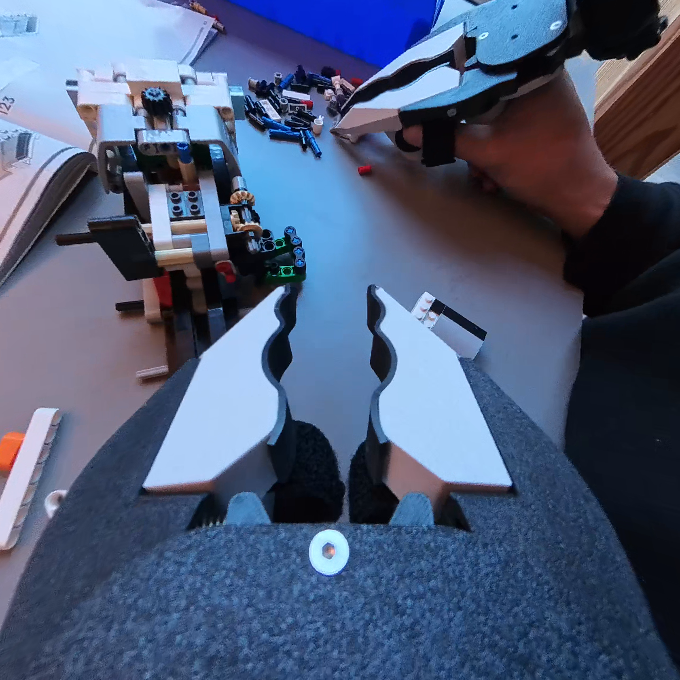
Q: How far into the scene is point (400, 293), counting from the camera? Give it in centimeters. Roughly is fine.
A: 23
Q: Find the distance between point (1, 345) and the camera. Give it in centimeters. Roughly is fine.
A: 16
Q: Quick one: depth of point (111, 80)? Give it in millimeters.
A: 154
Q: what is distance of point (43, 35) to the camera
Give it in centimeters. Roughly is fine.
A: 23
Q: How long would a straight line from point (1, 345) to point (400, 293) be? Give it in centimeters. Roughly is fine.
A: 22
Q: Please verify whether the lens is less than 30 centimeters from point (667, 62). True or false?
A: False.
